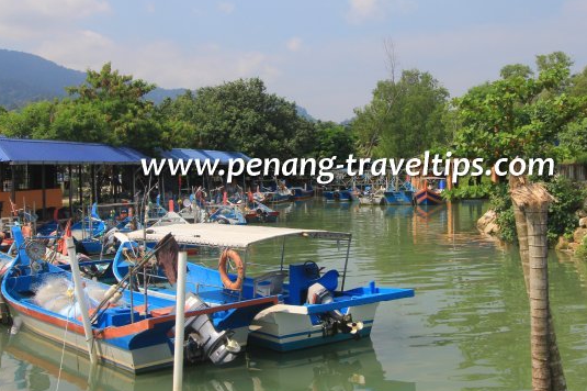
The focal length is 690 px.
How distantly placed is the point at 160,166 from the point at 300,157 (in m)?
20.3

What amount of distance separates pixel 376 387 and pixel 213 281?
16.6ft

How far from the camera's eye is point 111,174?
43.2 meters

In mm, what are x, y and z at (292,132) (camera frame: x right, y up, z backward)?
(-76, 5338, -58211)

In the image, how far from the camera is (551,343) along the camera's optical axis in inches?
201

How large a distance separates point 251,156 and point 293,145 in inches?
150

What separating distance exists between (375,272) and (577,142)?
37.8 feet

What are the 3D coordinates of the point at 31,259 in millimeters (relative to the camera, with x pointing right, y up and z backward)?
(-6011, -1465, -16455)

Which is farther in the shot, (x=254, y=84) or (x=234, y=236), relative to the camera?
(x=254, y=84)

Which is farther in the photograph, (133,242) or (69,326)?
(133,242)

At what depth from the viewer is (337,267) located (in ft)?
65.8

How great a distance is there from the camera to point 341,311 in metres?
11.7

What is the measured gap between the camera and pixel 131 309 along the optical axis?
1114 cm

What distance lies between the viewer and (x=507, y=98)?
818 inches

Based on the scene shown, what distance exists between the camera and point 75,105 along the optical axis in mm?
37466

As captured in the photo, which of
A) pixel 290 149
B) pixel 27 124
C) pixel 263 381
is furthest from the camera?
pixel 290 149

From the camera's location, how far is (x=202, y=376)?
10.9 meters

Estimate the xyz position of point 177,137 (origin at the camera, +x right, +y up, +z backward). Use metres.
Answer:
(-7.33, 3.66, -44.20)

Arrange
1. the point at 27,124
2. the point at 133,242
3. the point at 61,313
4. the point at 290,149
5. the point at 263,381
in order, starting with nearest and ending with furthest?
the point at 263,381
the point at 61,313
the point at 133,242
the point at 27,124
the point at 290,149

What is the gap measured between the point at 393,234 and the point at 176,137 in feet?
63.5

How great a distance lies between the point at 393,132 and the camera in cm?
6091

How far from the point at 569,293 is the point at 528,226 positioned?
443 inches

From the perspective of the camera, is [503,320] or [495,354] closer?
[495,354]
